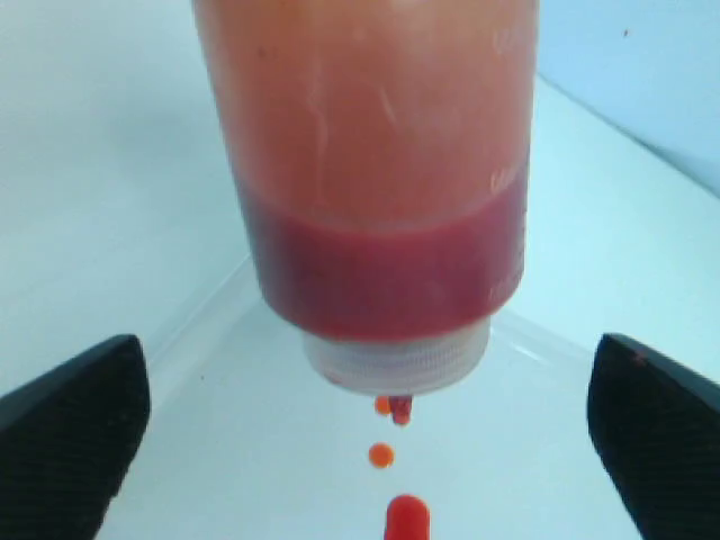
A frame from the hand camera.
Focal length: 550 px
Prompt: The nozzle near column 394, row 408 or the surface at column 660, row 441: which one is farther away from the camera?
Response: The more distant is the nozzle near column 394, row 408.

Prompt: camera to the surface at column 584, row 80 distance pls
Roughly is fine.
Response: Roughly 37 cm from the viewpoint.

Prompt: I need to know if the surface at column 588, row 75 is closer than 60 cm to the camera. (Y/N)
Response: Y

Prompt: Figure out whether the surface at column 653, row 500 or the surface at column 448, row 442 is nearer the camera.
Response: The surface at column 653, row 500, I think.

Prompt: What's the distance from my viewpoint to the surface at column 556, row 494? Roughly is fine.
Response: Depth: 24 cm.

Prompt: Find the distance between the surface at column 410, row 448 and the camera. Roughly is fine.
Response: Maybe 25 cm.

